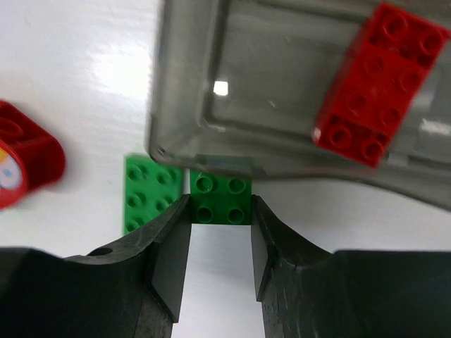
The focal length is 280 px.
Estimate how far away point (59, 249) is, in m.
0.177
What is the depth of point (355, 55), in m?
0.118
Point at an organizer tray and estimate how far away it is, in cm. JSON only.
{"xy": [296, 171], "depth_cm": 15.3}
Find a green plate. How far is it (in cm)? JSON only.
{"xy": [149, 195], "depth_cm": 15.4}
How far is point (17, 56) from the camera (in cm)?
14.7
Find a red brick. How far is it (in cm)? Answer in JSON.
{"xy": [377, 84], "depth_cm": 11.9}
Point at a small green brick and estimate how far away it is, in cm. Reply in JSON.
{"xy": [220, 201], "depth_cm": 13.8}
